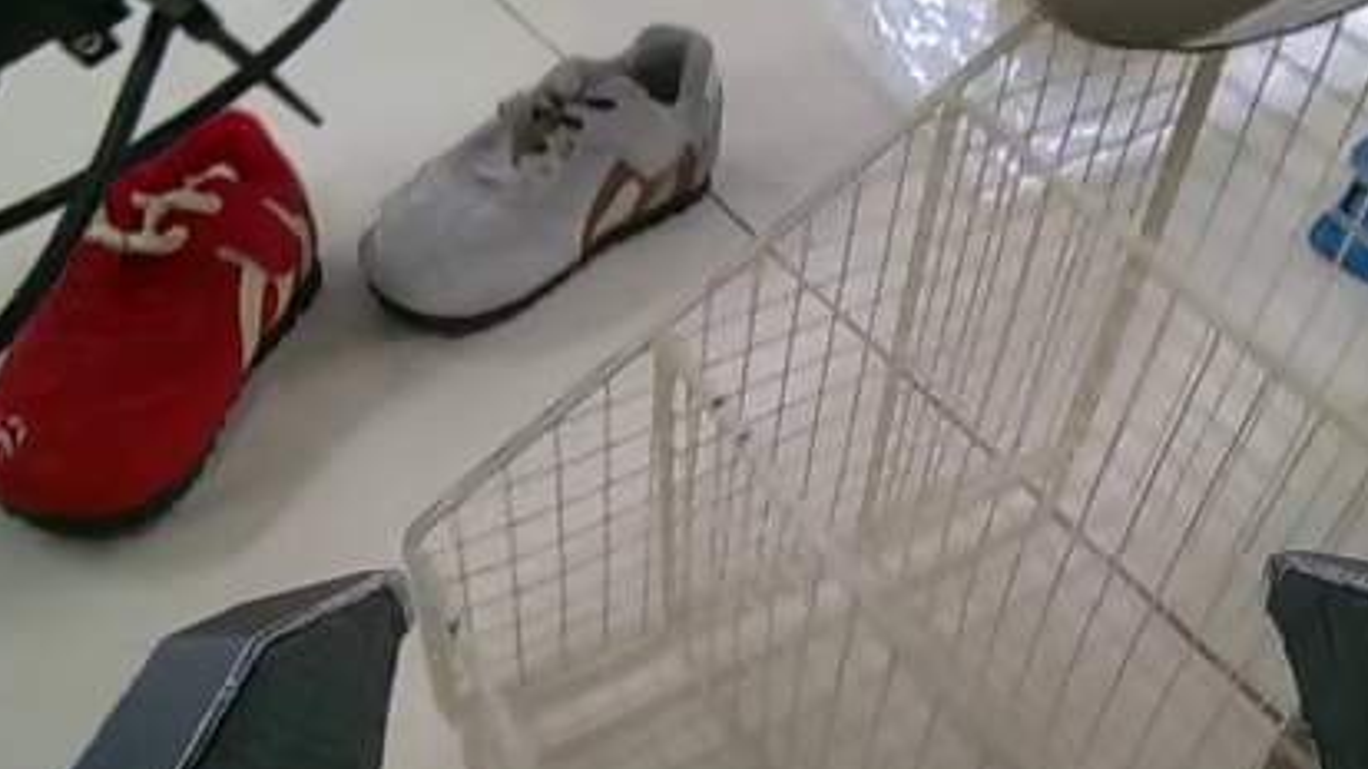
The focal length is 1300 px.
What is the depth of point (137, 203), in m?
0.415
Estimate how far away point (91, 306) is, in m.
0.405
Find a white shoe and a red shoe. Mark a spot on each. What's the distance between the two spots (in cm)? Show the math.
White shoe: pixel (591, 157), depth ~ 46.9 cm
Red shoe: pixel (193, 273), depth ~ 40.9 cm
Difference in the image plane ~ 13.1 cm
Depth difference = 46.9 - 40.9 = 6.0 cm
Total distance = sqrt(difference in the image plane**2 + depth difference**2) = sqrt(13.1**2 + 6.0**2) = 14.4 cm
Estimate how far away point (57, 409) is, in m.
0.385
